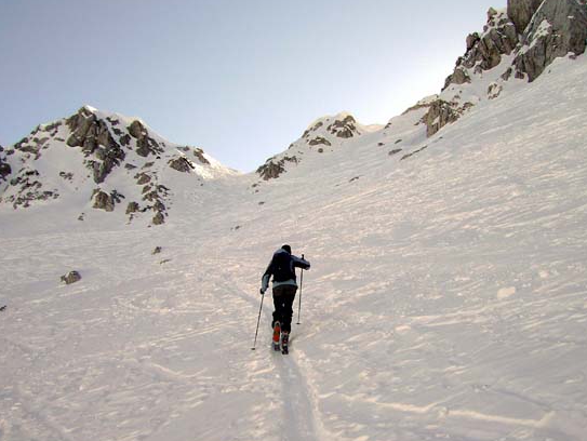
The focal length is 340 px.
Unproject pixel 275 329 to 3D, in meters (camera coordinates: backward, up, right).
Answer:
(-8.13, -2.59, -0.44)

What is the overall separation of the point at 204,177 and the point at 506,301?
69755 mm

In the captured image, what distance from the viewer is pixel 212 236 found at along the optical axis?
3423 centimetres

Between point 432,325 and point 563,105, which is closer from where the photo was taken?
point 432,325

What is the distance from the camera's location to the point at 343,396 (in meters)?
5.43

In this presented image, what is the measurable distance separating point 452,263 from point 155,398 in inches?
327

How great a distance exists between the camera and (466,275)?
877 centimetres

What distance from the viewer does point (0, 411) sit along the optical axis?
7445mm

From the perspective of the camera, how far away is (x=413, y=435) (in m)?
4.13

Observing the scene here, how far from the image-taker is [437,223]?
46.3 feet

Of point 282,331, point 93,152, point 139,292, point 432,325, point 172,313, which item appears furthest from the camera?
point 93,152

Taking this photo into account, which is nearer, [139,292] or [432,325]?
[432,325]

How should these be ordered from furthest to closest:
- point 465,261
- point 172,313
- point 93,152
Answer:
point 93,152 → point 172,313 → point 465,261

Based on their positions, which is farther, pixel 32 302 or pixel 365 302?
pixel 32 302

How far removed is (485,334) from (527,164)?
13.4 metres

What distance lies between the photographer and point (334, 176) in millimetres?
46120

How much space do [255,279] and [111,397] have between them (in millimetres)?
9110

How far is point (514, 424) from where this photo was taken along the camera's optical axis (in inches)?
150

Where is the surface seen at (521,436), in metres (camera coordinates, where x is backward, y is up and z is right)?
(-3.60, -2.22, 2.35)

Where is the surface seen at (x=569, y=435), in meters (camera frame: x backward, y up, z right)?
(-3.42, -2.09, 2.69)

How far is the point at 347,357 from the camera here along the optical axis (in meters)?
6.70

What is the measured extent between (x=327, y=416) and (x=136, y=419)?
3534mm

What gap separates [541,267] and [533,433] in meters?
5.27
